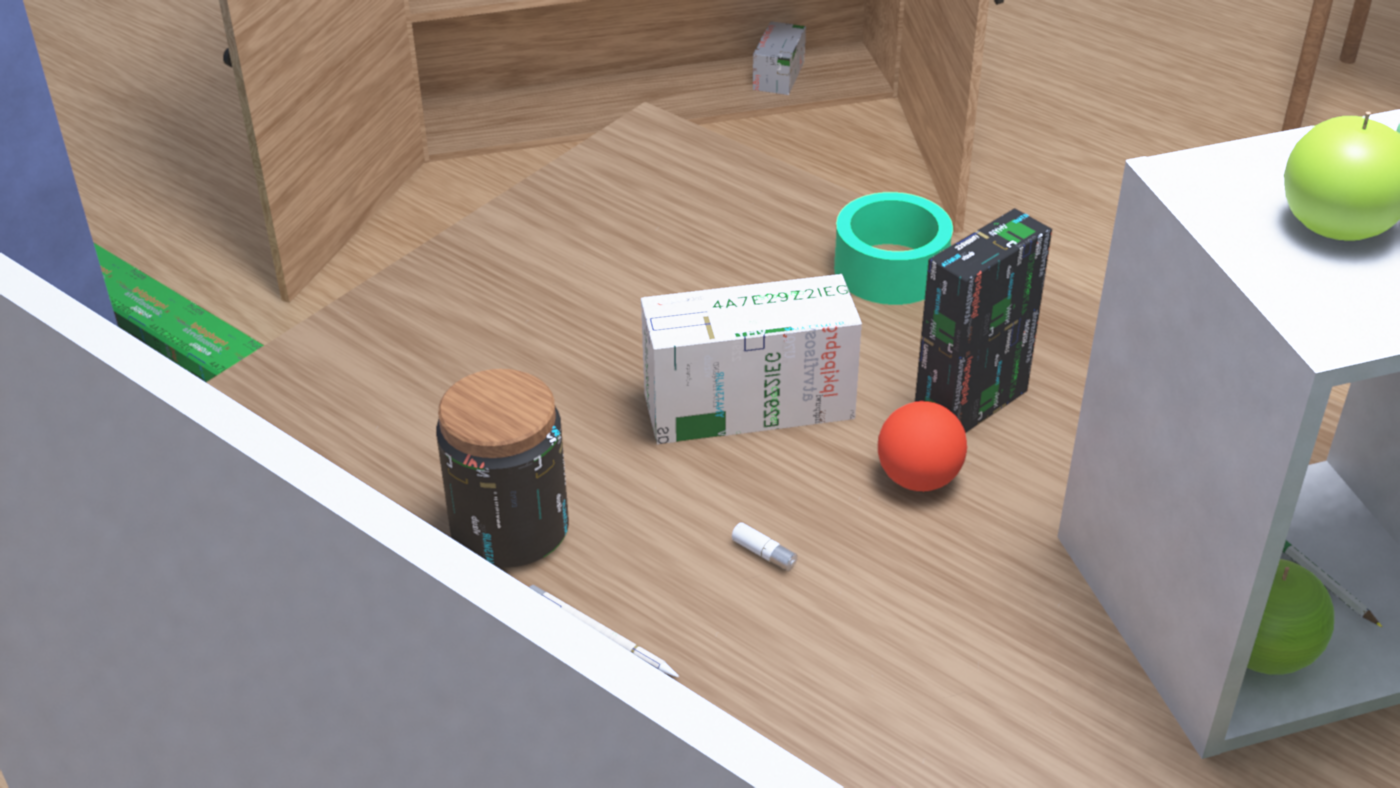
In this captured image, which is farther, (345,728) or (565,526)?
(565,526)

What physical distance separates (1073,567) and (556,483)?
37.6 cm

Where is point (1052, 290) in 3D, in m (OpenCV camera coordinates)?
(0.303, -0.089, 1.496)

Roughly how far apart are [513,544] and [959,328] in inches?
14.15

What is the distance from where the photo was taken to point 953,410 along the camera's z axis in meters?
1.325

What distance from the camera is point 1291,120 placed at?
2.781 meters

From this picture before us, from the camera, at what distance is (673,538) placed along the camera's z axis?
1.275 m

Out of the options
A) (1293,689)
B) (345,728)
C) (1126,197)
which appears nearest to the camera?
(345,728)

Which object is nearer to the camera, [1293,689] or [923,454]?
[1293,689]

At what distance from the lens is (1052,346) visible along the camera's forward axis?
1.439 metres

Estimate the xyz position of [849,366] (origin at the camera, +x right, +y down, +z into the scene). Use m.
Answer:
(0.115, -0.021, 1.334)

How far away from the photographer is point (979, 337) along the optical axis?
1296 mm

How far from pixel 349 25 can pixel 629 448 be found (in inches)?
55.26

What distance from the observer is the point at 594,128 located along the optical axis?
2914 millimetres

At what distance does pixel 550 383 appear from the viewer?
4.619 ft

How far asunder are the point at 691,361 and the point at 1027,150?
5.615 feet

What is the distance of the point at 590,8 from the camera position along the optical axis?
9.685 ft
